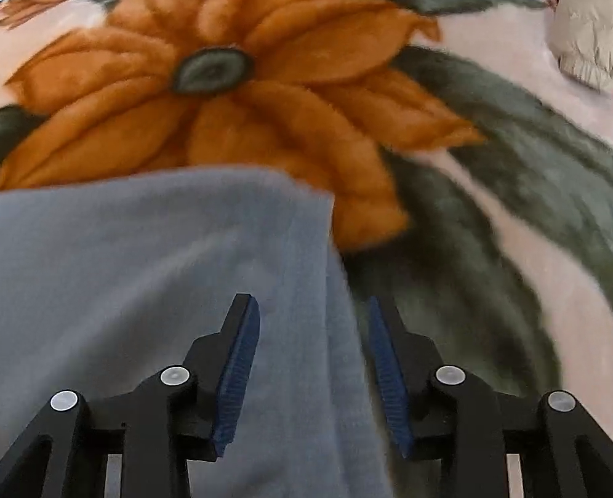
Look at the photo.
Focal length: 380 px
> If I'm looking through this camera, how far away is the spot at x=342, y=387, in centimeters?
Estimated at 15.9 centimeters.
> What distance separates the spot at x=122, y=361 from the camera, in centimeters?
Maybe 15.9 centimeters.
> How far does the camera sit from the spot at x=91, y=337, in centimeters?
Roughly 16.1 centimeters from the viewpoint.
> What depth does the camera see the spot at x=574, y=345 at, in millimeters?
About 172 millimeters from the camera.
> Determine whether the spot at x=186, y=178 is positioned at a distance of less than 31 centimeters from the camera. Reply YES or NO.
YES.
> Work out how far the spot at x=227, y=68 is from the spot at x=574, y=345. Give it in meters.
The distance is about 0.352 meters.
